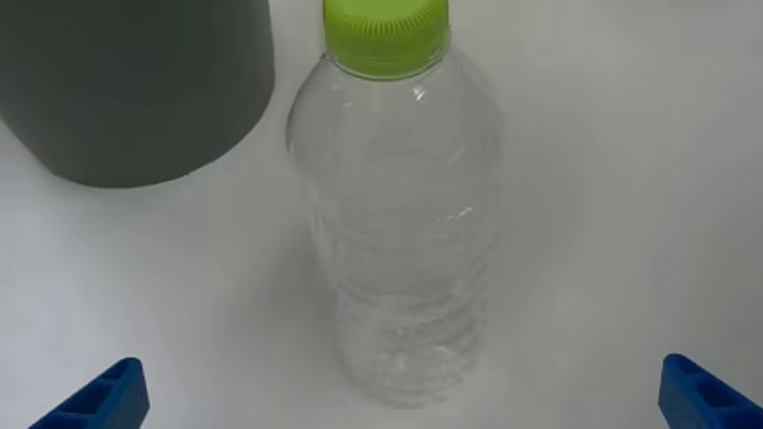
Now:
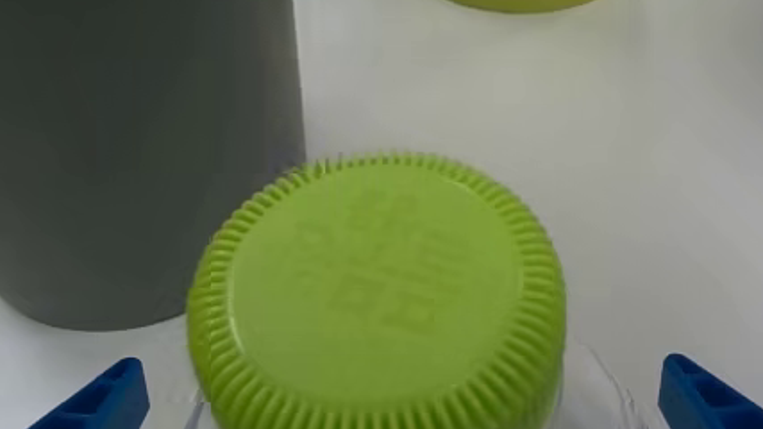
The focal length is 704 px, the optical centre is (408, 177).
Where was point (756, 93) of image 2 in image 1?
out of view
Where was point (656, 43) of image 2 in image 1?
out of view
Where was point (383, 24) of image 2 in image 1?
out of view
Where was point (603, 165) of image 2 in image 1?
[496, 38]
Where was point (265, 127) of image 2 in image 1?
[245, 19]
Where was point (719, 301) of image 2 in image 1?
[581, 122]
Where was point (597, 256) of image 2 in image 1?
[495, 101]
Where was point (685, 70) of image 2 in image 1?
out of view
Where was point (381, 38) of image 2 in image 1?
out of view
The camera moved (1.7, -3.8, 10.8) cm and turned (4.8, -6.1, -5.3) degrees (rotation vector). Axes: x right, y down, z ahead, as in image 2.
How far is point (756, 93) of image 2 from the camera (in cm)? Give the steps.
In image 1: out of view, so can't triangulate
Depth ≈ 37.2 cm
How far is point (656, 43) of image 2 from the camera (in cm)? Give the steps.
In image 1: out of view, so can't triangulate
Depth ≈ 40.5 cm
